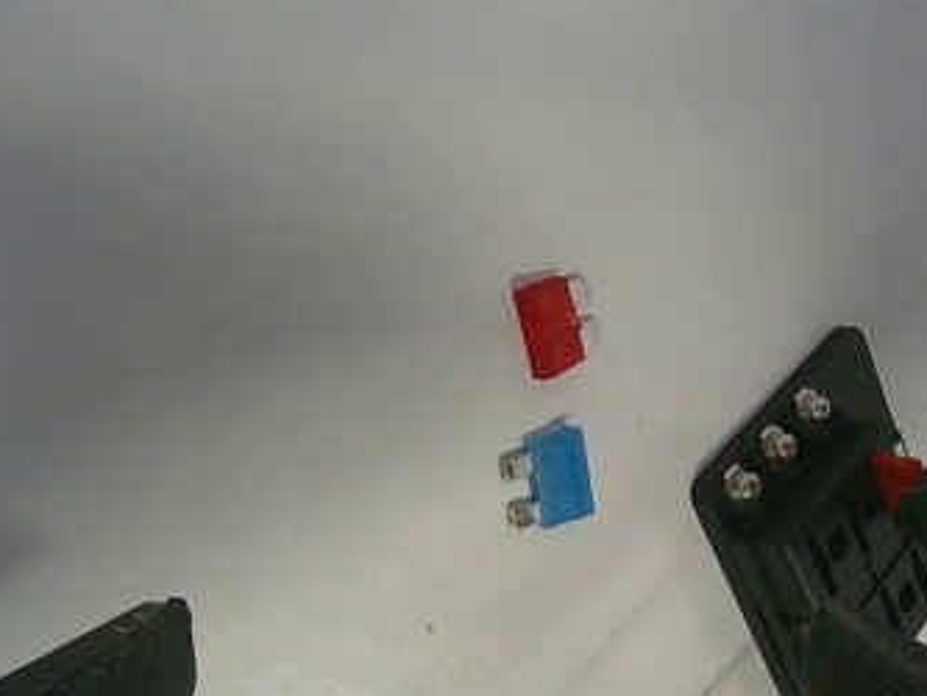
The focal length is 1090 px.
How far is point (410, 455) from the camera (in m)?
0.20
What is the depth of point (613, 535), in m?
0.24
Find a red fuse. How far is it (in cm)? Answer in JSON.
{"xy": [558, 318], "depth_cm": 21.7}
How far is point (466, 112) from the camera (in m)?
0.20
